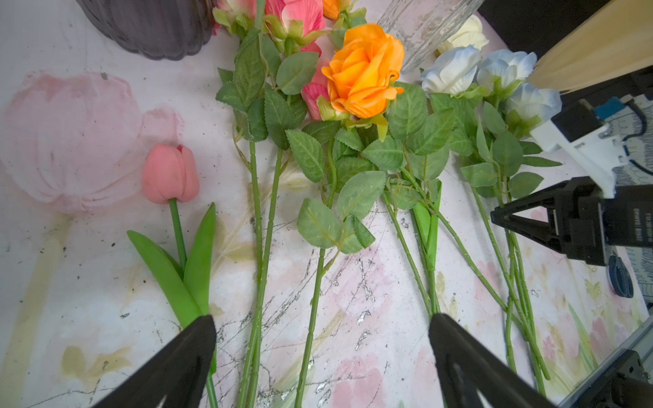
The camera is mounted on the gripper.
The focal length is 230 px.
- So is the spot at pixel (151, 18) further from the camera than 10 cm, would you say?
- yes
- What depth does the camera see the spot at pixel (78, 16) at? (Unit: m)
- ~0.189 m
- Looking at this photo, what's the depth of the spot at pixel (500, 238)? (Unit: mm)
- ~339 mm
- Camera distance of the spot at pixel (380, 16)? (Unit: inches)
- ~13.1 in
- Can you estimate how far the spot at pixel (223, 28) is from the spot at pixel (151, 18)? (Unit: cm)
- ~8.3 cm
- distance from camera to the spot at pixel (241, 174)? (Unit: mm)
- ~216 mm
